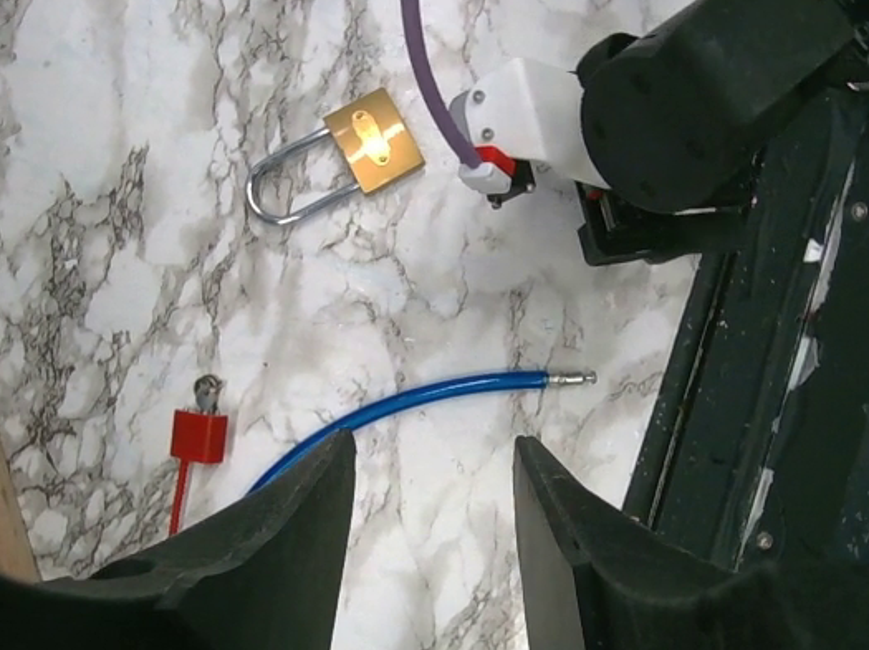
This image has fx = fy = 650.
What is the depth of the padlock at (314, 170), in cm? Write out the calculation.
Physical size ≈ 11.4 cm
Edges: (247, 204), (406, 125)
Size in pixels = √((406 - 247)² + (204 - 125)²) = 178 px
Depth = focal length × physical size / size in pixels = 650 × 11.4 / 178 = 41.6 cm
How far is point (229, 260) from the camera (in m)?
0.426
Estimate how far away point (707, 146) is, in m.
0.206
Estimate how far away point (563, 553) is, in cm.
8.2
